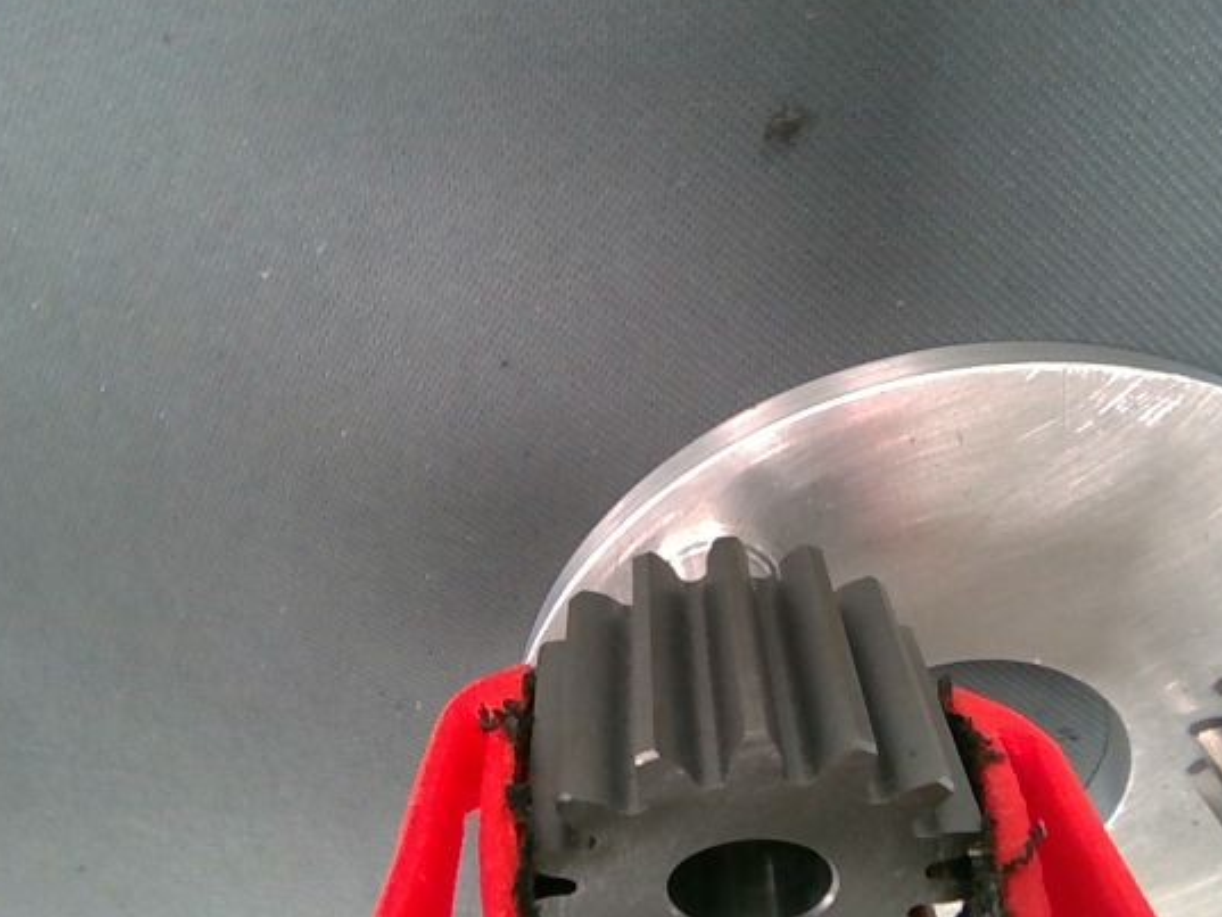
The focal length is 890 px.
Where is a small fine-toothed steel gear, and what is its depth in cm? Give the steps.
Position in the image: (754, 795)
Edges: (532, 778), (957, 751)
Size in the image = √((957 − 532)² + (778 − 751)²) = 426 px
Physical size ≈ 3.8 cm
Depth = focal length × physical size ÷ size in the image = 890 × 3.8 ÷ 426 = 7.9 cm
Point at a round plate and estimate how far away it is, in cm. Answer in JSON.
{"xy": [1118, 522], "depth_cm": 11.1}
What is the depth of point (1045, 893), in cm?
7.1
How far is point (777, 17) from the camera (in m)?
0.095
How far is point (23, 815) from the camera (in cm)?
15.9
